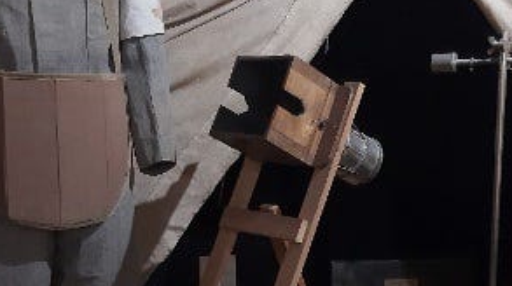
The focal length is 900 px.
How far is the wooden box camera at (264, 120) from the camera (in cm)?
187.9
